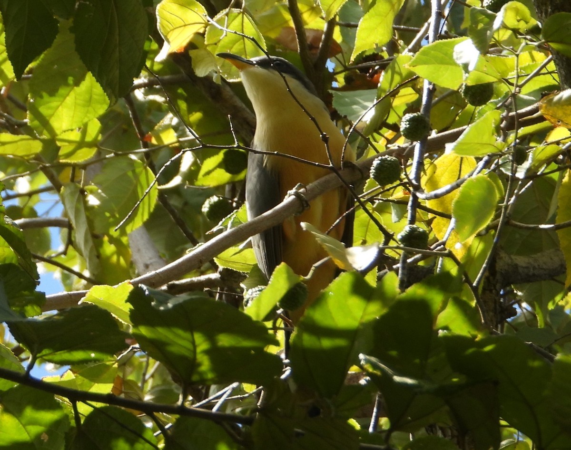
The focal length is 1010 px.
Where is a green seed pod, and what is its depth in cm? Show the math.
Position in the image: (477, 93)
Endpoints: (462, 94), (493, 92)
Apparent size = √((493 − 462)² + (94 − 92)²) = 31 px
Physical size ≈ 2.1 cm
Distance from the camera = focal length × physical size / apparent size = 1010 × 2.1 / 31 = 68.4 cm
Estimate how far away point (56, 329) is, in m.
0.49
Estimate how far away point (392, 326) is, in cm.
48.1
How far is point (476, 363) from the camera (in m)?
0.48
